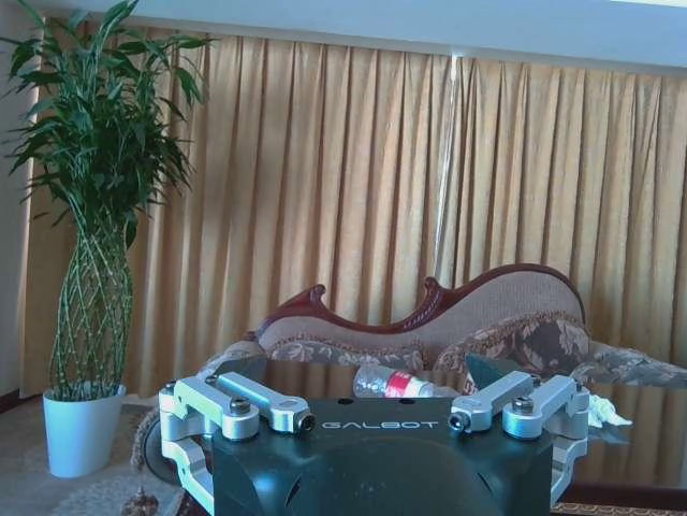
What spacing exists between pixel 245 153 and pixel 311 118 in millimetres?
464

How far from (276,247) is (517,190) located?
1.579 metres

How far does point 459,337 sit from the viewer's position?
203.0 centimetres

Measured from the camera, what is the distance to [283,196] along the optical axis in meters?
2.630

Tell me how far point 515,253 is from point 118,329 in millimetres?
2319

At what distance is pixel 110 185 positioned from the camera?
1.833m

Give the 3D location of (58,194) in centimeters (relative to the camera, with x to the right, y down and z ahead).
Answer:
(-129.3, -31.4, 189.1)

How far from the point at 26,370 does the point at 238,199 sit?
166.2 cm

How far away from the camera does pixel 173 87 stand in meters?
2.557

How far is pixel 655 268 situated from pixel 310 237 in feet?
7.368

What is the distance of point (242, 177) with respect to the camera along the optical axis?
2.612 m

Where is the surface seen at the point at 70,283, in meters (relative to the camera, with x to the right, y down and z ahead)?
(-1.206, 0.086, 1.841)

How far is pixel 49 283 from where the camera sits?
2.563 meters

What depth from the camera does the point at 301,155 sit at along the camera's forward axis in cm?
262.4

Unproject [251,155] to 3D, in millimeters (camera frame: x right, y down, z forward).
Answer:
(-578, -669, 2610)

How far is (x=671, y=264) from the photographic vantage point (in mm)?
2704

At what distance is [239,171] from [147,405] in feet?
5.082

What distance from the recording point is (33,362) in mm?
2568

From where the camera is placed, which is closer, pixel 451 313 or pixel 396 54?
pixel 451 313

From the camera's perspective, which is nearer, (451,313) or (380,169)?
(451,313)
